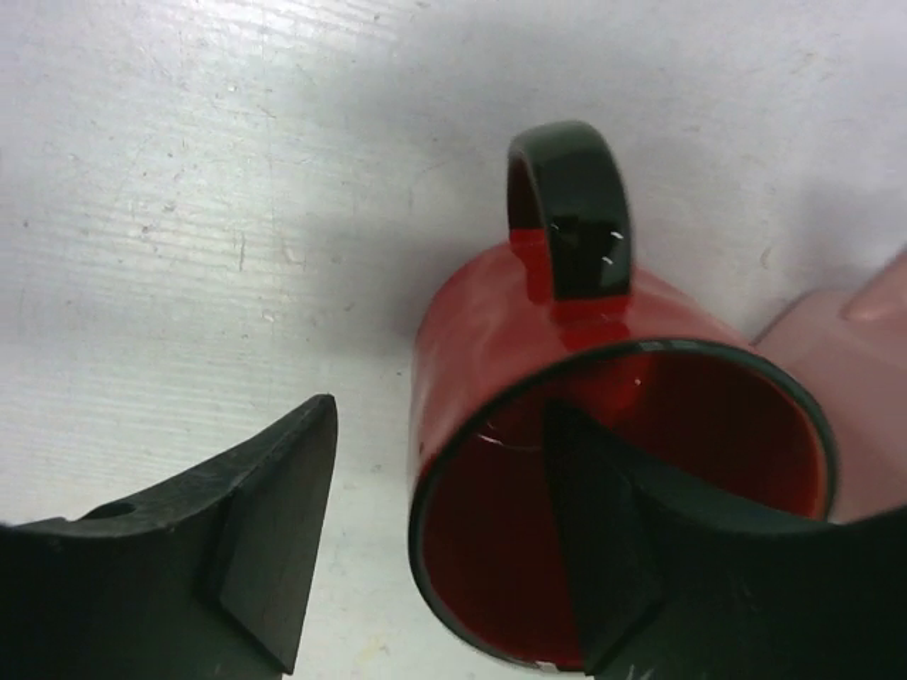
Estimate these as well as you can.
Question: How far ahead of your fingertips is the pink mug at [865, 340], counting only the way the gripper faces (meters)?
Answer: ~0.015 meters.

Question: quick check: the pink mug at [865, 340] left or right of the tool tip
Answer: Right.

Question: How far off are the gripper fingertips from the dark handle at [570, 206] (meters)?
Answer: ~0.074 meters.

Question: Would lining up on the red mug at [496, 326] mean heading right? True or false?
Answer: True.

